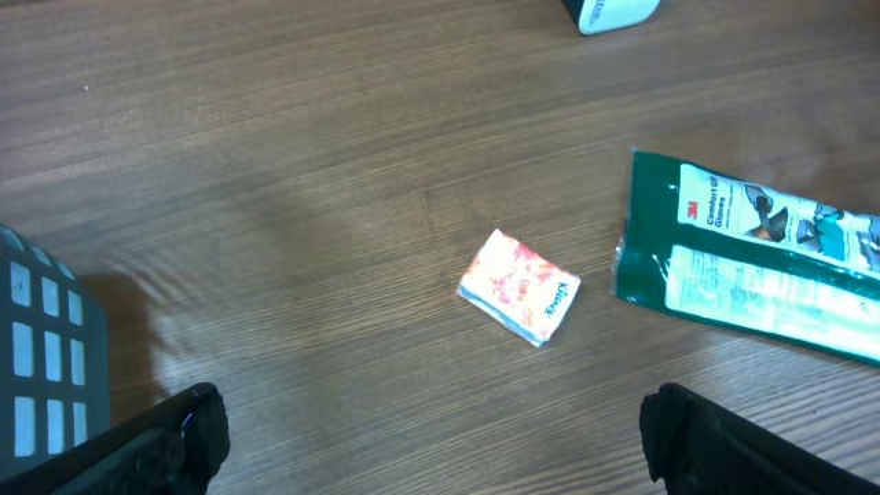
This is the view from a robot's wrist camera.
Forward gap along the gripper's axis between gripper tips and the small red-and-white tissue packet at (x=514, y=283) in centimeters? Round it.
20 cm forward.

How far does the printed label at (x=729, y=290) lie from the point of view of this shot in centimeters? Round it.
I'd say 35 cm.

How far should the hand move laterally to line up with the printed label at (x=729, y=290) in centimeters? Round it.
That's 23 cm right.

Give the lateral move that would center the gripper on the small red-and-white tissue packet at (x=514, y=283). (Unit: centimeters) Round it.
Roughly 5 cm right.

